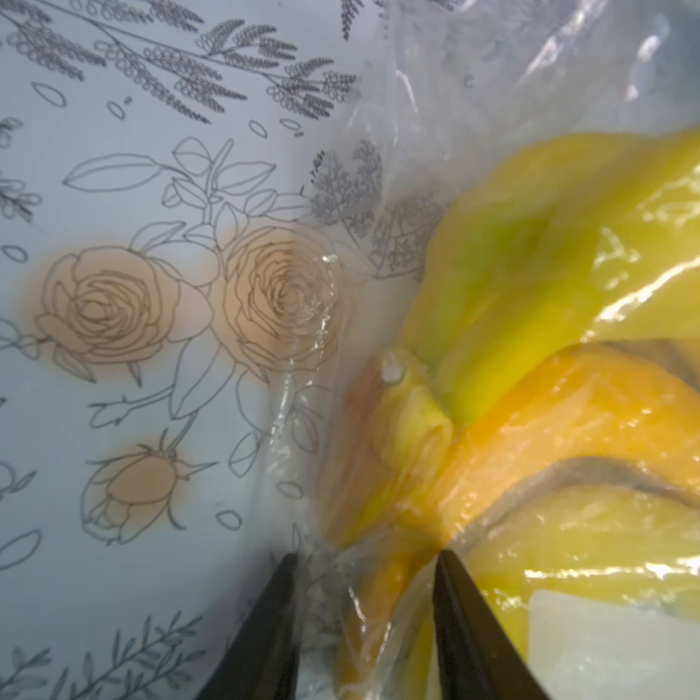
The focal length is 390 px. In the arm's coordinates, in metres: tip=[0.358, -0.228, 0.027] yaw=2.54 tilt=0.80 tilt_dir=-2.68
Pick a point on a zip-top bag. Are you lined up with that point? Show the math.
Zip-top bag: at (465, 91)
Where the gripper would land if lowered vertically: (364, 569)
Offset right in the picture: about 0.046 m
Offset up in the picture: about 0.152 m
Picture right, in the arm's axes = (cos(yaw), sin(yaw)) = (cos(2.54), sin(2.54)) = (-0.824, 0.566)
Picture up, in the arm's axes = (-sin(yaw), cos(yaw)) = (-0.566, -0.824)
Move = offset right * picture right + offset up * picture up = 0.046 * (-0.824, 0.566) + 0.152 * (-0.566, -0.824) = (-0.124, -0.099) m
Target = tip + move = (0.358, -0.228) + (-0.124, -0.099) = (0.234, -0.327) m
Distance to move = sqrt((-0.124)^2 + (-0.099)^2) = 0.159 m
Lined up (within 0.02 m)? 0.159 >= 0.02, so no
